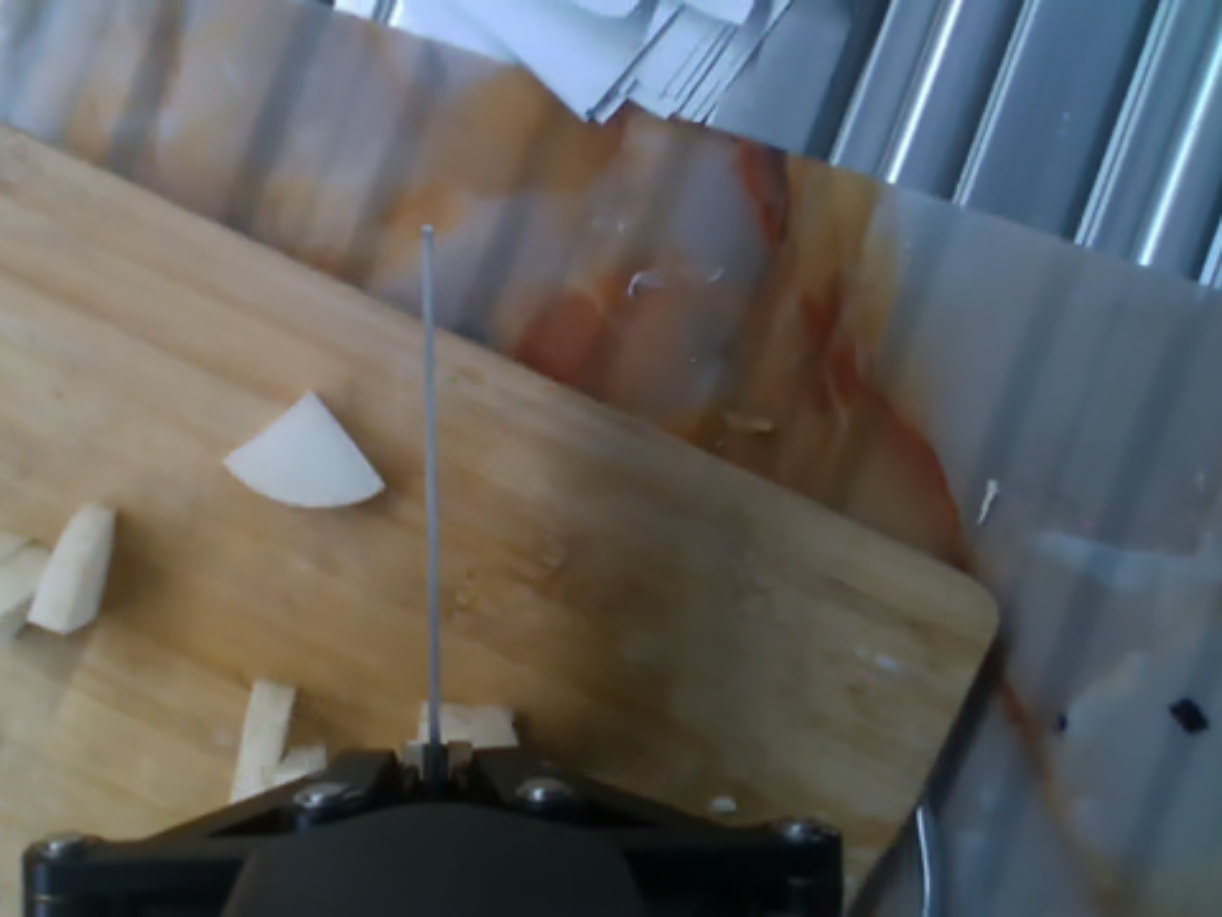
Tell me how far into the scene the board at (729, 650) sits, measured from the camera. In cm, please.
32.6 cm
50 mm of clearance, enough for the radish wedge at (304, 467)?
yes
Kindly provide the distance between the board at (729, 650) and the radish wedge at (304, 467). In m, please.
0.131 m
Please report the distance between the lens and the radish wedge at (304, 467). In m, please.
0.324 m
